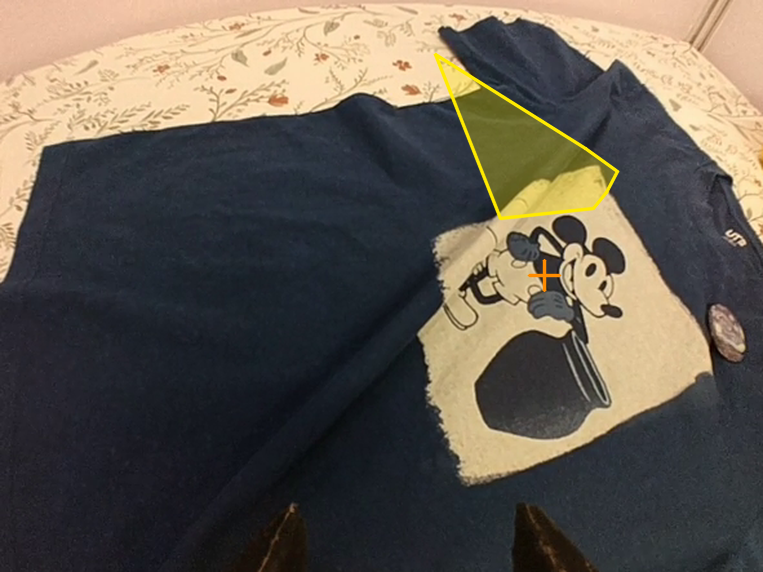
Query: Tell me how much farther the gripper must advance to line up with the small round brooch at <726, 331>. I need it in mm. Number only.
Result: 158
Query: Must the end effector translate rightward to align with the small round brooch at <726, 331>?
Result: Yep.
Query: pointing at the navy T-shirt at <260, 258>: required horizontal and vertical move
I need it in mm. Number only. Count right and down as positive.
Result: (-81, -12)
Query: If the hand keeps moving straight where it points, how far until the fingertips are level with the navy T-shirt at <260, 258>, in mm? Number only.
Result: 152
